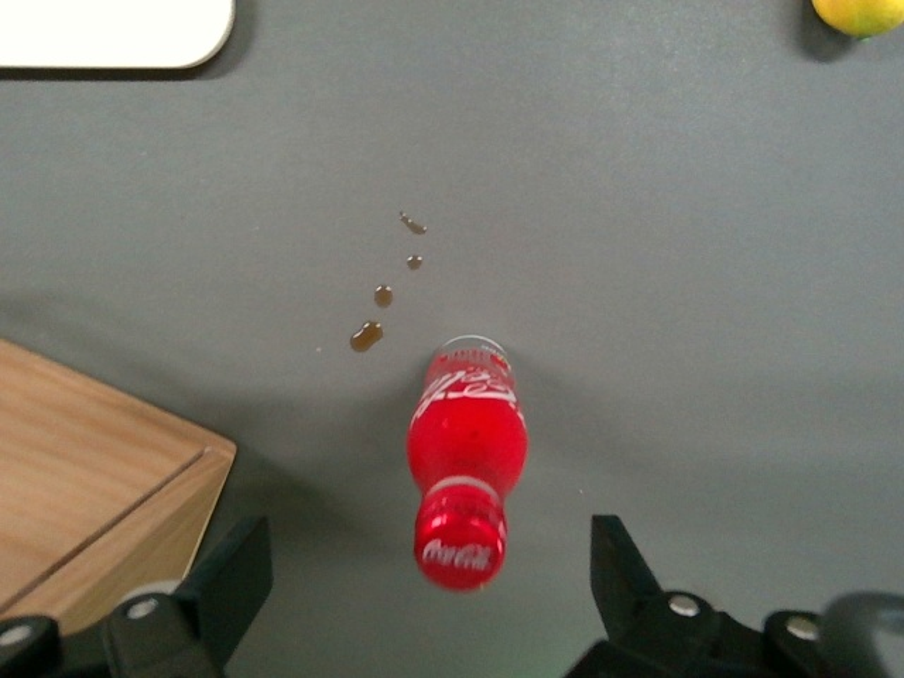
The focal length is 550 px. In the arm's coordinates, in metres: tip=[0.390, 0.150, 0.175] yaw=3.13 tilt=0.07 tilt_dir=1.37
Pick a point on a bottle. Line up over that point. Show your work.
Bottle: at (468, 451)
Spot straight below the gripper: (426, 512)
Gap right in the picture ≈ 0.012 m
Gap up in the picture ≈ 0.004 m
Picture right, in the arm's axes = (cos(yaw), sin(yaw)) = (cos(3.13), sin(3.13)) = (-1.000, 0.012)
Picture up, in the arm's axes = (-sin(yaw), cos(yaw)) = (-0.012, -1.000)
Move = gap right × picture right + gap up × picture up = 0.012 × (-1.000, 0.012) + 0.004 × (-0.012, -1.000) = (-0.012, -0.004) m
Target = tip + move = (0.390, 0.150) + (-0.012, -0.004) = (0.378, 0.146) m
Distance to move = √((-0.012)² + (-0.004)²) = 0.013 m
Lined up already (within 0.02 m)? 0.013 < 0.02, so yes
